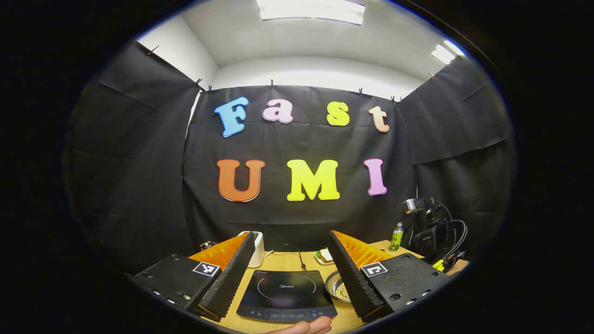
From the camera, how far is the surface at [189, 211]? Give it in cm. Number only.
76.9
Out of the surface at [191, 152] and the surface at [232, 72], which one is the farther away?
surface at [232, 72]
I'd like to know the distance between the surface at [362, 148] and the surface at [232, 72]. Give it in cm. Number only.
172.5
